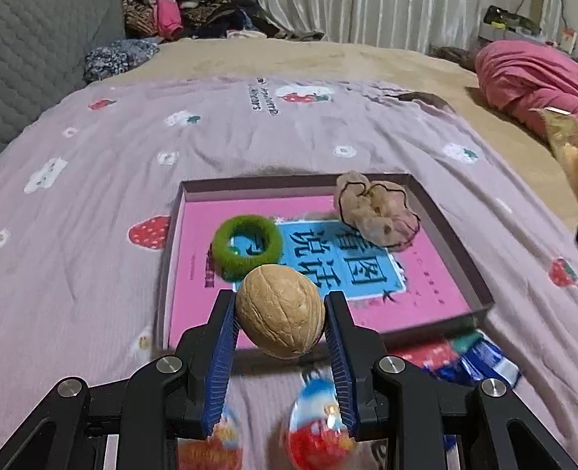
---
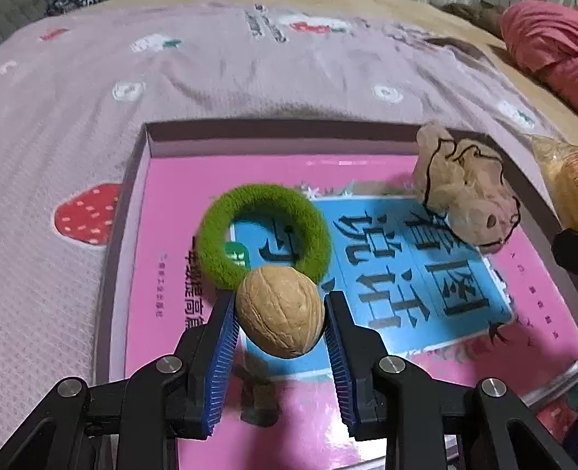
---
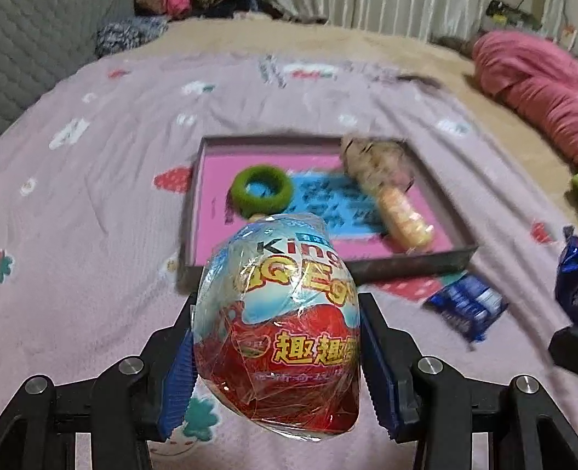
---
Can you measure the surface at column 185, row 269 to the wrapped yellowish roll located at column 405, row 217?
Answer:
roughly 23.4 centimetres
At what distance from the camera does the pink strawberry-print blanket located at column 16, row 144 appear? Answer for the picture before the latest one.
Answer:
roughly 21.8 centimetres
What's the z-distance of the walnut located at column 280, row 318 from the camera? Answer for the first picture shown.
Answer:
roughly 10.3 centimetres
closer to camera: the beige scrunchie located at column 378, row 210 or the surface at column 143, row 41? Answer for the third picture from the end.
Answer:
the beige scrunchie located at column 378, row 210
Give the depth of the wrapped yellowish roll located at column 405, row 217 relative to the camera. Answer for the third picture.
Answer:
roughly 35.1 centimetres
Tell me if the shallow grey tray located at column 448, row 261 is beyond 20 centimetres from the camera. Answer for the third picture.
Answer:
yes
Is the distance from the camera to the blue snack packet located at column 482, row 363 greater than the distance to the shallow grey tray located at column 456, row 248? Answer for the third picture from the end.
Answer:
no
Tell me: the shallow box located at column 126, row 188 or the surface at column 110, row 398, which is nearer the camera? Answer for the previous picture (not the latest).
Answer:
the surface at column 110, row 398
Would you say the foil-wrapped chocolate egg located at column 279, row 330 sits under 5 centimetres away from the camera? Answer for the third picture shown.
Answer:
no
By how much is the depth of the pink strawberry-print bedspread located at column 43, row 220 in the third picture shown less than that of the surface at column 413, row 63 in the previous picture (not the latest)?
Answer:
9.7 centimetres
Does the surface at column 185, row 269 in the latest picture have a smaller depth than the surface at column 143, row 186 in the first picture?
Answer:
yes
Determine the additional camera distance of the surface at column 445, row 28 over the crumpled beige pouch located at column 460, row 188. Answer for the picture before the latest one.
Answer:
roughly 62.0 centimetres
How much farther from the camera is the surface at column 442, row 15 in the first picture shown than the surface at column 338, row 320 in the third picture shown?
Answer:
215.9 centimetres
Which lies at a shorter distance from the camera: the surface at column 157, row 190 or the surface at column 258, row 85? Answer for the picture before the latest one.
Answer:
the surface at column 157, row 190
